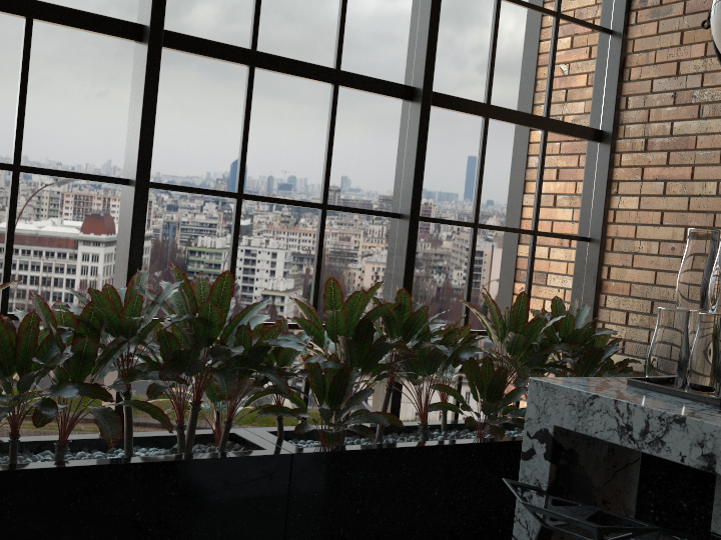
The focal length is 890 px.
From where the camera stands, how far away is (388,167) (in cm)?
386

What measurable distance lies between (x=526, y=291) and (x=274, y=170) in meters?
1.51

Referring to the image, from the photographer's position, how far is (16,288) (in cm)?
304

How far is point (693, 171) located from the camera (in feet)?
13.6

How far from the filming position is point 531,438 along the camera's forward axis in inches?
87.6

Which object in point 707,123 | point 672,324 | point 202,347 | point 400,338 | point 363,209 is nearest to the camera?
point 672,324

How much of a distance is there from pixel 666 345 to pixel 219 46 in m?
2.02

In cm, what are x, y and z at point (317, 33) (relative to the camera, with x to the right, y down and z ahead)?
(-17, -96, 362)

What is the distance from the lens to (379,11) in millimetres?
3774

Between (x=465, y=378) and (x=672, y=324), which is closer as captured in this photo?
(x=672, y=324)

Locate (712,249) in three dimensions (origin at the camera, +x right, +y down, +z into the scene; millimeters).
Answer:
(885, -52, 2226)

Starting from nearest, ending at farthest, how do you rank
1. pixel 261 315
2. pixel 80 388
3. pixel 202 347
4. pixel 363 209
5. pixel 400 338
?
pixel 80 388 → pixel 202 347 → pixel 261 315 → pixel 400 338 → pixel 363 209

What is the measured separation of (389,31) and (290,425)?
1726 millimetres

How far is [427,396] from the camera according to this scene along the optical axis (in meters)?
3.59

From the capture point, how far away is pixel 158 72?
10.4 feet

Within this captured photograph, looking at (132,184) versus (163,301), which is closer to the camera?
(163,301)

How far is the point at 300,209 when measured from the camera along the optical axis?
3.64 m

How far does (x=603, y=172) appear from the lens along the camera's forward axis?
4.55m

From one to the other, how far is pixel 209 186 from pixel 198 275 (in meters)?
0.43

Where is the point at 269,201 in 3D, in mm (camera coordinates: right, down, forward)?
(-361, -274, 3545)

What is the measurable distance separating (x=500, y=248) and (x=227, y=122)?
152 centimetres

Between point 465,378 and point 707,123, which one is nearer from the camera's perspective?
point 465,378

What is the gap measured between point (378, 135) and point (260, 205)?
0.64 metres
